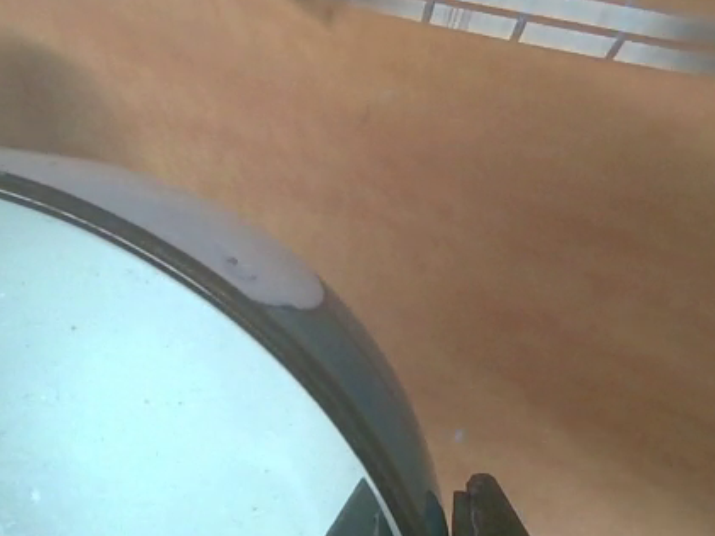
Checking: how far is point column 333, row 475 from my camera right now? Answer in a sentence.
Answer: Its depth is about 10.3 centimetres.
From where the camera stands, is the bowl @ column 90, row 433 or point column 444, row 114 closer? Answer in a sentence.
Answer: The bowl @ column 90, row 433 is closer to the camera.
How much distance lies between the bowl @ column 90, row 433 and point column 333, row 475, point to point? Tell me briefly.
Answer: Somewhere around 4.3 centimetres.
From point column 564, row 438, how far is point column 191, row 365? Answer in a sentence.
Answer: It's about 13.0 centimetres.
How far away from the viewer does point column 388, row 419 sit? Tell me briefly.
Answer: Estimated at 7.8 centimetres.
What's the distance to point column 131, row 433 from the camera position? Answer in a sentence.
Answer: The camera is 11.5 centimetres from point column 131, row 433.
